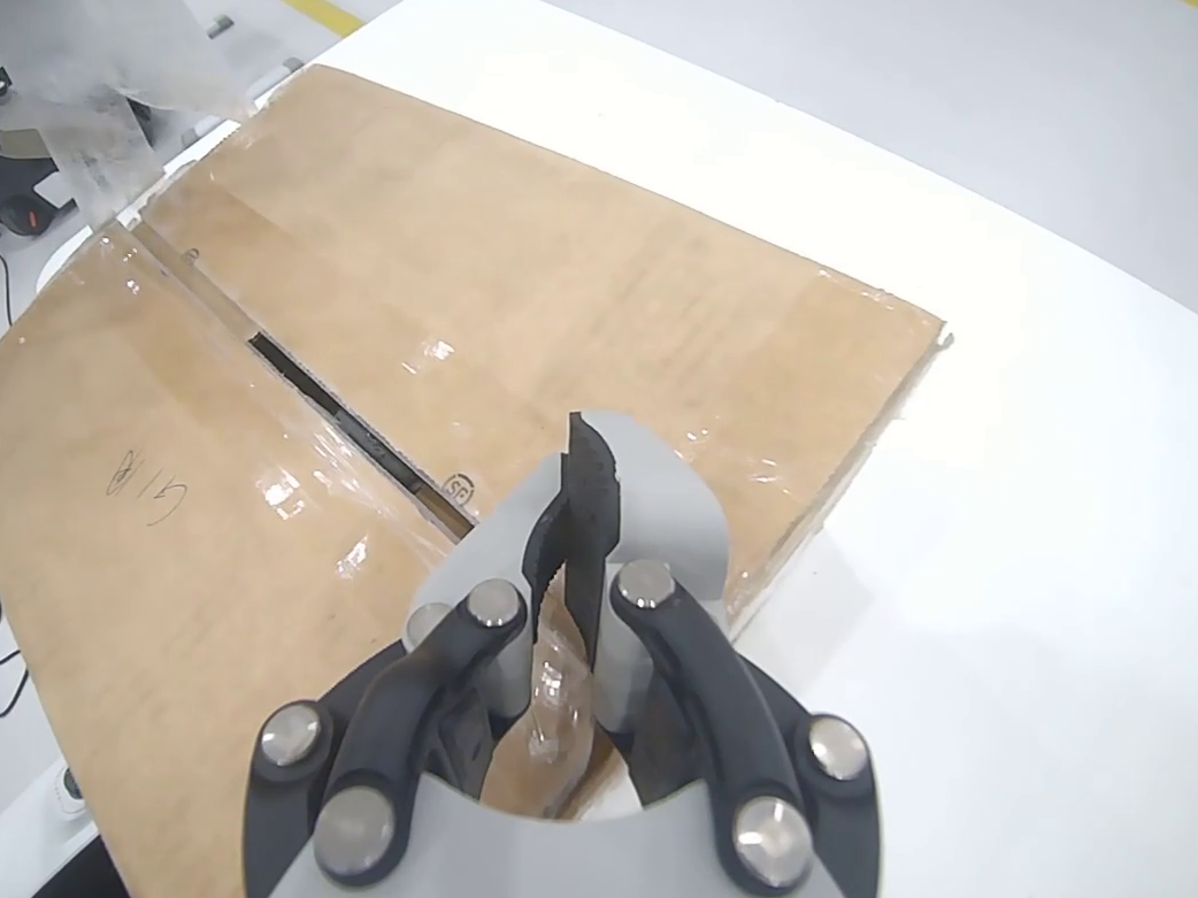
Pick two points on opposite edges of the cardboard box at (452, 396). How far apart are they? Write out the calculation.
True size: about 24.5 cm
Endpoints: (40, 696), (701, 215)
Apparent size = sqrt((701 - 40)^2 + (696 - 215)^2) = 817 px
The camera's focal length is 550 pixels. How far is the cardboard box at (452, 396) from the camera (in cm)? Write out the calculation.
Distance from the camera = focal length * true size / apparent size = 550 * 24.5 / 817 = 16.5 cm
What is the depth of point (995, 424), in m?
0.28
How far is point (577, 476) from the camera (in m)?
0.11
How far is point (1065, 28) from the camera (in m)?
1.18
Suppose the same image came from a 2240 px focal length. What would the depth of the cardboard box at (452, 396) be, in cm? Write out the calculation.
Distance from the camera = focal length * true size / apparent size = 2240 * 24.5 / 817 = 67.2 cm
